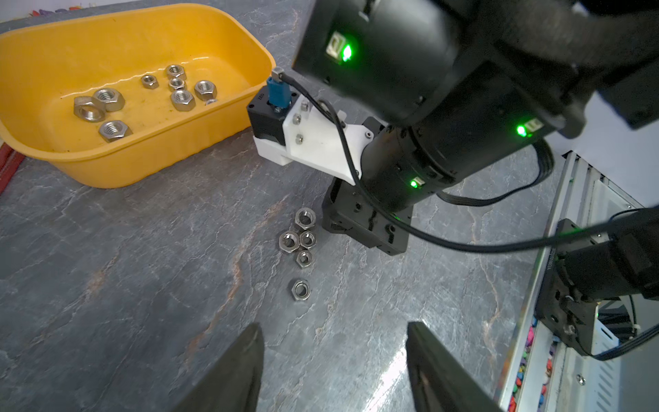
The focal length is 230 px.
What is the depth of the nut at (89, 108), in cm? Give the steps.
Actual size ≈ 2.6 cm
Edges: (89, 96), (89, 121)
Size in the image = 121 - 96 = 25 px
Distance from the camera = focal length * actual size / size in the image = 230 * 2.6 / 25 = 23.9 cm
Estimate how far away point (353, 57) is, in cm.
8.3
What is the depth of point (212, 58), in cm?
34.5
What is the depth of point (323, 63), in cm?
8.5
